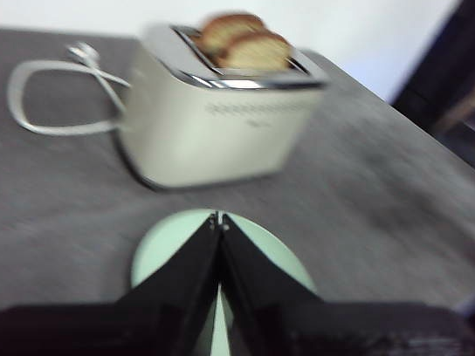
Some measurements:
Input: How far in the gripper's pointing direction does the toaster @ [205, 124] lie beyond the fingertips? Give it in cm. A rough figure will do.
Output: 32 centimetres
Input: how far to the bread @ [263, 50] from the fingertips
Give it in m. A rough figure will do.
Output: 0.37 metres
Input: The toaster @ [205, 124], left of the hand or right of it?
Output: Left
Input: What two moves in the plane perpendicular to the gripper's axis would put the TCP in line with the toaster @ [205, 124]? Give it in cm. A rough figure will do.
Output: 1 centimetre left, then 6 centimetres down
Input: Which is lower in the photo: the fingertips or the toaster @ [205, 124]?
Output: The fingertips
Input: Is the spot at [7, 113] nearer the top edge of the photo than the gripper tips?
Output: Yes
